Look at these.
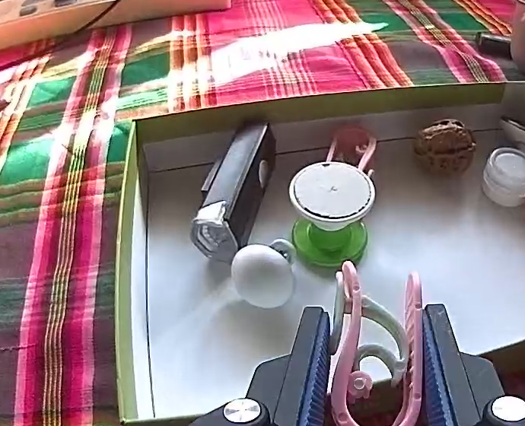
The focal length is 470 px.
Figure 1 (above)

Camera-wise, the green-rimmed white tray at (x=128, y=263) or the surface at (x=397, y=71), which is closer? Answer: The green-rimmed white tray at (x=128, y=263).
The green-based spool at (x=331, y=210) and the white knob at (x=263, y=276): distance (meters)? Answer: 0.036 meters.
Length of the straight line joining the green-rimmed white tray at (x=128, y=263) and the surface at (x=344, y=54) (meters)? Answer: 0.222 meters.
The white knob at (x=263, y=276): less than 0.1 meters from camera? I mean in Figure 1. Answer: Nope.
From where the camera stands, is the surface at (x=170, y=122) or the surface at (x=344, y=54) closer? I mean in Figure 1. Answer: The surface at (x=170, y=122).
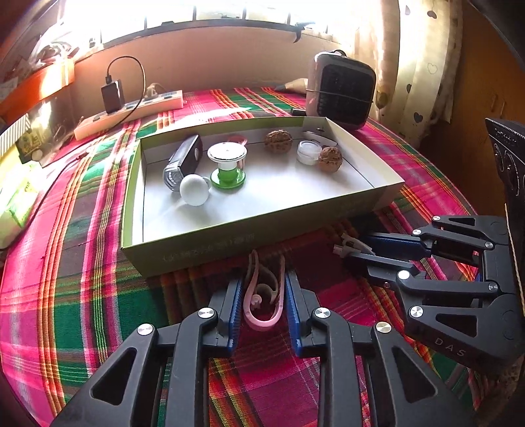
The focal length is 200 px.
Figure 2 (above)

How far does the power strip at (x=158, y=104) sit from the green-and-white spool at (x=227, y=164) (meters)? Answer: 0.288 meters.
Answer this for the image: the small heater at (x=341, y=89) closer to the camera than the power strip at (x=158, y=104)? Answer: Yep.
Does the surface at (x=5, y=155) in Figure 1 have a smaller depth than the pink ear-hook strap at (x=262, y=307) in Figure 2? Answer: Nope.
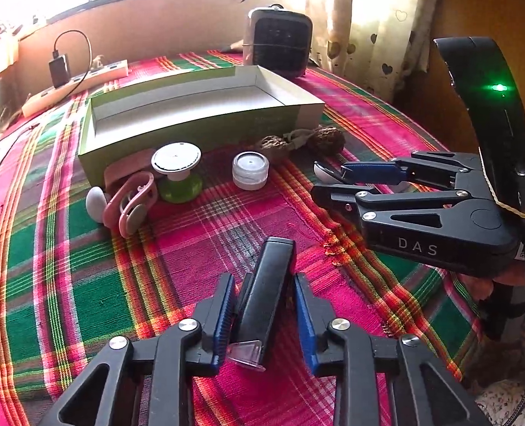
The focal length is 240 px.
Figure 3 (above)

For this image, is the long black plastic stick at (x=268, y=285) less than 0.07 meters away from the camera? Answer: Nope.
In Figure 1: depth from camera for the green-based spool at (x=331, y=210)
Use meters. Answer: 0.178 meters.
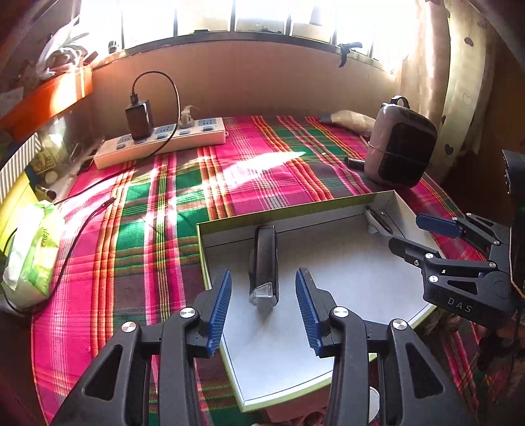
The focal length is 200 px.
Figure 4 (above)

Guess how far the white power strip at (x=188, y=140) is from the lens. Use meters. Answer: 0.305 meters.
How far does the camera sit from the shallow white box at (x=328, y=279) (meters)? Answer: 0.176 meters.
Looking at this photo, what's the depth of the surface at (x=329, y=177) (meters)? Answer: 0.286 meters.
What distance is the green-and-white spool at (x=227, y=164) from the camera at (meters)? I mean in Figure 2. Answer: 0.165 meters.
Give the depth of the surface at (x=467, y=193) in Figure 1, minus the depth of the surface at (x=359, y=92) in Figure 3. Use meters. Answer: -0.184 meters.
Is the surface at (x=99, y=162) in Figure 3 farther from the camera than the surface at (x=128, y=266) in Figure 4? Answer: Nope.
